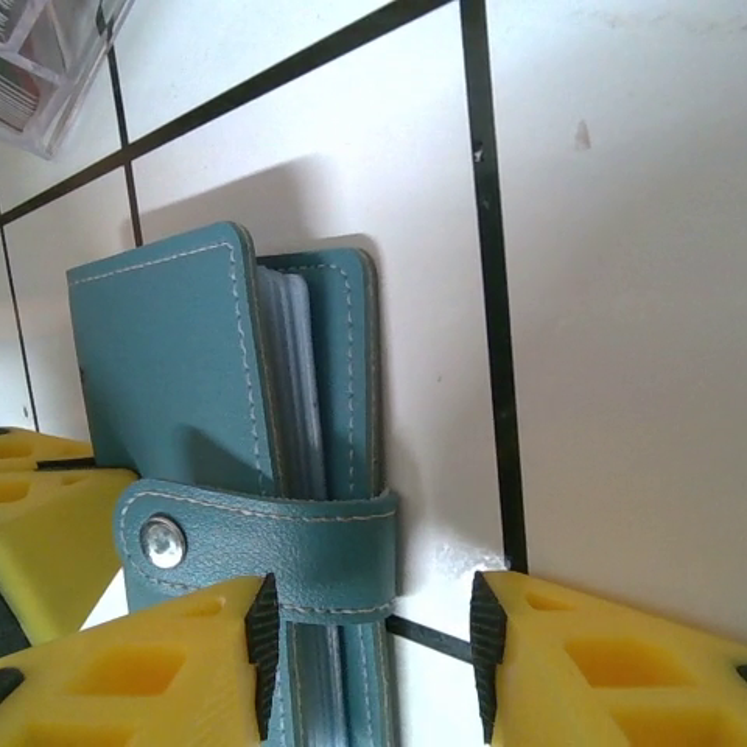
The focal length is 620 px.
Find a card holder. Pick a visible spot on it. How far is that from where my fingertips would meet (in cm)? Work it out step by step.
Where the fingertips would meet: pixel (374, 606), depth ~ 9.3 cm
Card holder: pixel (182, 358), depth ~ 11.5 cm
Forward = object depth - fingertip depth = 11.5 - 9.3 = 2.2 cm
Right of the fingertips ~ -3.5 cm
Down from the fingertips ~ -3.8 cm
Straight-line distance = sqrt(forward**2 + right**2 + down**2) = sqrt(2.2**2 + (-3.5)**2 + (-3.8)**2) = 5.6 cm
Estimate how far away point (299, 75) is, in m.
0.106
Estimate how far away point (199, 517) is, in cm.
10.5
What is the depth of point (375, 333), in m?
0.103
